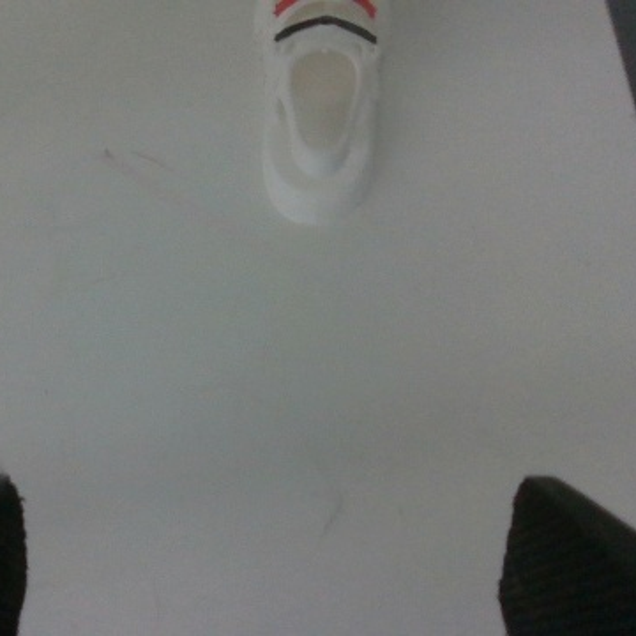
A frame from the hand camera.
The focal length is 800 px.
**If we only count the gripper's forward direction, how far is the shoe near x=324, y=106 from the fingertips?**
Approximately 0.264 m.

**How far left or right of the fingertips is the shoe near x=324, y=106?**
Right by 0.037 m.

